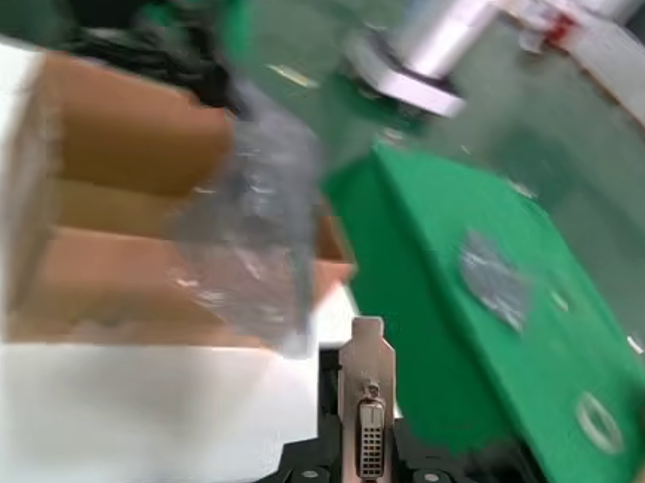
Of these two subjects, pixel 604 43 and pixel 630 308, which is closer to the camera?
pixel 630 308

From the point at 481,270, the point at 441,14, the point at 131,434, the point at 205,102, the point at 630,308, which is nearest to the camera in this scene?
the point at 205,102

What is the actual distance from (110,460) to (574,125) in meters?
5.94

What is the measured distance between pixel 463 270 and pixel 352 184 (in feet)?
1.15

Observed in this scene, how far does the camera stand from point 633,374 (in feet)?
4.15

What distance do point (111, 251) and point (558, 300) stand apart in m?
1.09

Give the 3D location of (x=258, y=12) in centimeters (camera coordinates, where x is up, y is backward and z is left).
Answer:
(134.4, -336.0, 37.2)

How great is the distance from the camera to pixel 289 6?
12.205 ft

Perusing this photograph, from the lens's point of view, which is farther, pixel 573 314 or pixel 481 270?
pixel 573 314

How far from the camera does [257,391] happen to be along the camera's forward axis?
0.66 meters

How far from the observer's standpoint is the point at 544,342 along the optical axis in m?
1.15

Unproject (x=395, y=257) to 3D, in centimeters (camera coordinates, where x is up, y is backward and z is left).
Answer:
(-3.2, -121.1, -15.2)

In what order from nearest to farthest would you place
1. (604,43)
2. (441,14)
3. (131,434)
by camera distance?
(131,434), (441,14), (604,43)

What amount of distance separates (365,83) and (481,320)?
2.59 metres

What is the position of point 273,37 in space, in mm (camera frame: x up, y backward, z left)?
(1157, -3259, 276)

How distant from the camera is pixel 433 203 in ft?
4.19

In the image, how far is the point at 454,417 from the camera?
104.1cm

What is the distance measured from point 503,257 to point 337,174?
0.43m

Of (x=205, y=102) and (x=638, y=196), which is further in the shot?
(x=638, y=196)

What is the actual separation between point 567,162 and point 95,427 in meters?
4.84

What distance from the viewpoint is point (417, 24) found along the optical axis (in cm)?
320.8

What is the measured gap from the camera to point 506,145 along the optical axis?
4227mm

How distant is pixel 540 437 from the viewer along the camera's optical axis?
936 millimetres
